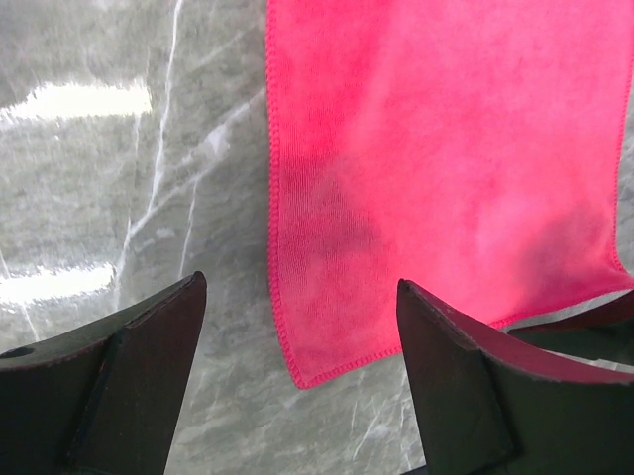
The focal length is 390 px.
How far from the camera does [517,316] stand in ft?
0.979

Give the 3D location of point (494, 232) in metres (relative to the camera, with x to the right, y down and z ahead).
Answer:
(0.127, -0.006, 0.274)

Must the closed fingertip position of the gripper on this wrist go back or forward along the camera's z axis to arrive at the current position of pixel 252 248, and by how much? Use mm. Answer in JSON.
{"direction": "forward", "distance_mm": 74}

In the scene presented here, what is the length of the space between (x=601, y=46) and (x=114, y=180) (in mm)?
337

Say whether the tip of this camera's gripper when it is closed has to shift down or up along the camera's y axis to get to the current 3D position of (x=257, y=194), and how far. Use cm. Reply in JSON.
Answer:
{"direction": "up", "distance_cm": 4.3}

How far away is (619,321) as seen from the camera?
215 mm

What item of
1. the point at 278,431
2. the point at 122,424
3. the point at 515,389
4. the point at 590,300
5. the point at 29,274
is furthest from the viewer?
the point at 590,300

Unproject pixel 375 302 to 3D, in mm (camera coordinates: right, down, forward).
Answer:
(40, 41, 255)

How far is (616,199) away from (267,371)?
0.310 m

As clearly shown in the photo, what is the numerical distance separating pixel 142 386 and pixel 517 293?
0.286 meters

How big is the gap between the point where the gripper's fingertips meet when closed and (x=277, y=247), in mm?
74

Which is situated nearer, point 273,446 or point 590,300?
point 273,446

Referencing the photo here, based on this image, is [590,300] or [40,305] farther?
[590,300]

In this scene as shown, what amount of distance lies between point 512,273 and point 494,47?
0.161 meters

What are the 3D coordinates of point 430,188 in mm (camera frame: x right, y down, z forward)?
(74, -33, 249)

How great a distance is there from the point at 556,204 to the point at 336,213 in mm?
180

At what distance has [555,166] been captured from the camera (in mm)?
282

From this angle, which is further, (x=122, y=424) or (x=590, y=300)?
(x=590, y=300)

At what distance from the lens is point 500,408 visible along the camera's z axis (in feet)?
0.217

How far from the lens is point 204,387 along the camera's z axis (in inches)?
9.14

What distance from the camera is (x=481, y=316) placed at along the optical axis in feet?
0.962

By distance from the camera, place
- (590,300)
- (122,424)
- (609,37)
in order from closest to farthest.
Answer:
(122,424) → (609,37) → (590,300)

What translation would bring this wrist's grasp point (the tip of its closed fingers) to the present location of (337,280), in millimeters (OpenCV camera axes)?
(19, 7, 91)

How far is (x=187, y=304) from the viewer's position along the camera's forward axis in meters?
0.129

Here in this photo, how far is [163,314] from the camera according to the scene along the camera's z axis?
0.110m

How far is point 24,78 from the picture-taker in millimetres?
170

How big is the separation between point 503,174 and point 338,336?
159mm
